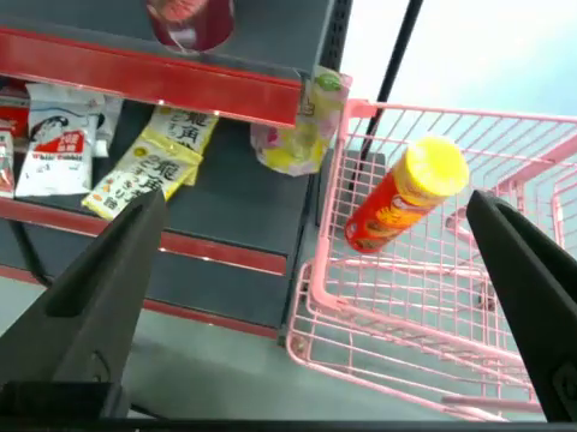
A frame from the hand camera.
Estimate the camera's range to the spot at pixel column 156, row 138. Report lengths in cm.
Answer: about 73.9 cm
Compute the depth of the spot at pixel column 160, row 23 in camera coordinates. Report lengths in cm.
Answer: about 28.2 cm
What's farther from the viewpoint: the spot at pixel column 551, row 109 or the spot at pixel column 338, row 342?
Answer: the spot at pixel column 551, row 109
